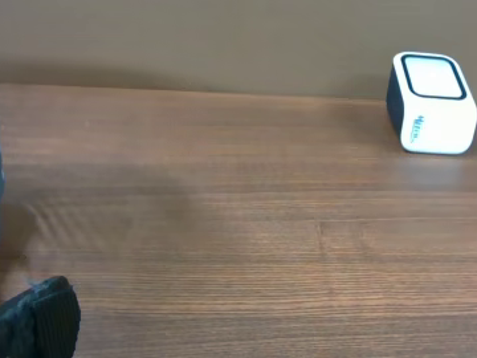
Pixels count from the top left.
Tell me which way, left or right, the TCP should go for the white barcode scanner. Right.
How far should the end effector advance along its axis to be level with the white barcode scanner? 39 cm.
